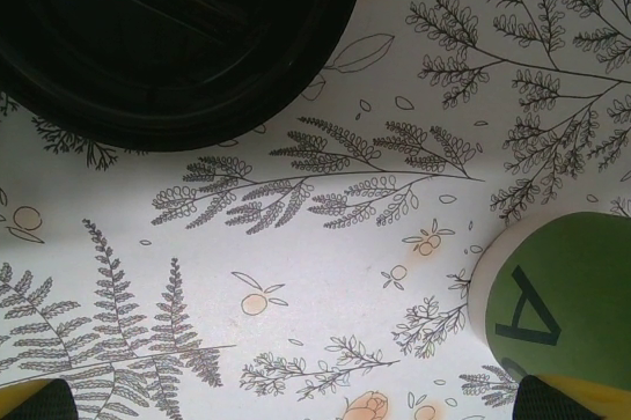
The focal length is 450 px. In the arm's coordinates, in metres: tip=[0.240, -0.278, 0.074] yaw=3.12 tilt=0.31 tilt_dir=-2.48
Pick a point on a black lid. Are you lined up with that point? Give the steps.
Black lid: at (140, 52)
Spot straight below the gripper: (249, 292)
Offset right in the image ≈ -0.027 m
Offset up in the image ≈ 0.073 m
Image right, in the arm's axes = (cos(yaw), sin(yaw)) = (cos(3.12), sin(3.12)) = (-1.000, 0.022)
Image up, in the arm's axes = (-sin(yaw), cos(yaw)) = (-0.022, -1.000)
Move = offset right × image right + offset up × image up = -0.027 × (-1.000, 0.022) + 0.073 × (-0.022, -1.000) = (0.025, -0.074) m
Target = tip + move = (0.240, -0.278) + (0.025, -0.074) = (0.265, -0.352) m
Length of the move = √(0.025² + (-0.074)²) = 0.078 m
Lined up (within 0.02 m)? 0.078 ≥ 0.02, so no
